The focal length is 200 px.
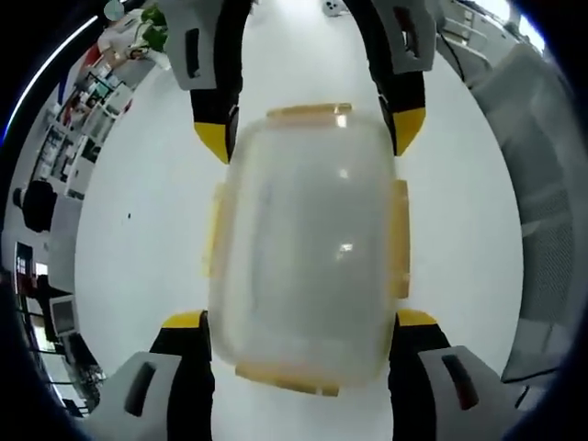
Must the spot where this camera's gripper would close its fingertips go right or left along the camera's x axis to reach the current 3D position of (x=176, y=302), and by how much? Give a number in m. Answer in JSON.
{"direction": "left", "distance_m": 0.148}

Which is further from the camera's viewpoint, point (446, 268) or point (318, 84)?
point (318, 84)

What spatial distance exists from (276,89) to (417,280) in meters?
0.293

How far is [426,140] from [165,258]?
0.347 metres

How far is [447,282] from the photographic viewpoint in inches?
5.24

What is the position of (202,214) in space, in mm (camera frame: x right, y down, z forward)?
(-112, -8, 209)

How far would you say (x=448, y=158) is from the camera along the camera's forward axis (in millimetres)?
157

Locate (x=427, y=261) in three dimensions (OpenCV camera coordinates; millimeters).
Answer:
(114, 35, 143)

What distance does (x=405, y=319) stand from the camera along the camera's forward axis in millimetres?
81

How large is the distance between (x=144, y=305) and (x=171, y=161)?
0.229 metres

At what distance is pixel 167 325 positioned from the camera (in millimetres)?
71

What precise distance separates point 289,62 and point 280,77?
5.2 centimetres

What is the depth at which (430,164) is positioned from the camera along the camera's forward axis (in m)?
0.162

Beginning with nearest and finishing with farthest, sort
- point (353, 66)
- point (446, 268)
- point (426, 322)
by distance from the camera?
point (426, 322) < point (446, 268) < point (353, 66)

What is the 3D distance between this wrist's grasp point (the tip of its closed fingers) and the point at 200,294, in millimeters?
126

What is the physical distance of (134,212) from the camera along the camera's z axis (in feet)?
0.835

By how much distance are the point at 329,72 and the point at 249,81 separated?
13.3 centimetres

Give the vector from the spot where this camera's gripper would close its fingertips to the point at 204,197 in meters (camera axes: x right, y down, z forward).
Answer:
(-0.110, -0.078, 0.090)

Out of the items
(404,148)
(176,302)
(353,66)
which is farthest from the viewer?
(353,66)

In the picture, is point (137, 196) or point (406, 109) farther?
point (137, 196)

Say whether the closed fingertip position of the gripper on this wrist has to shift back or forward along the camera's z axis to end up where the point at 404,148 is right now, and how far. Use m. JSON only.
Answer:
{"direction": "back", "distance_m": 0.022}

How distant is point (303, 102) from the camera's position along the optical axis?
0.709 feet

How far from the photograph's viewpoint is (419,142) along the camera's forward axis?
0.169m

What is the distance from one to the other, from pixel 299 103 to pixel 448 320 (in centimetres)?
29.4

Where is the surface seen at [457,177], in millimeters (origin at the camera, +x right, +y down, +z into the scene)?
(166, -46, 151)

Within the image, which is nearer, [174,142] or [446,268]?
[446,268]

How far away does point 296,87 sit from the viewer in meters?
0.227
